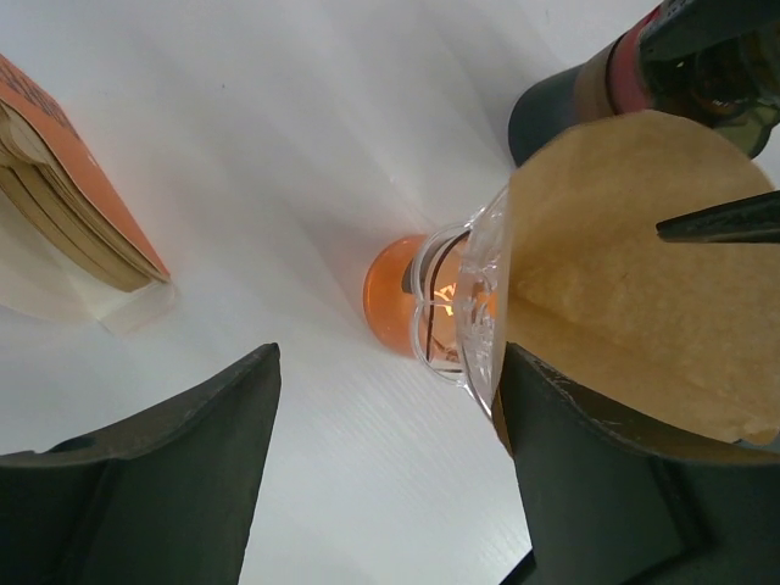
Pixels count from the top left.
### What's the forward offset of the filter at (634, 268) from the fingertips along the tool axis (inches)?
1.4 inches

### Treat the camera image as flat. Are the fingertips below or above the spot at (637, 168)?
below

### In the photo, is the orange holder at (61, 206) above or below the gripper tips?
above

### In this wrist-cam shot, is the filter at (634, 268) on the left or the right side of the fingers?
right

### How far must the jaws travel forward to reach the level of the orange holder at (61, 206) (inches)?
3.7 inches

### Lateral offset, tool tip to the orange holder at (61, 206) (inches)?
left 6.1 inches

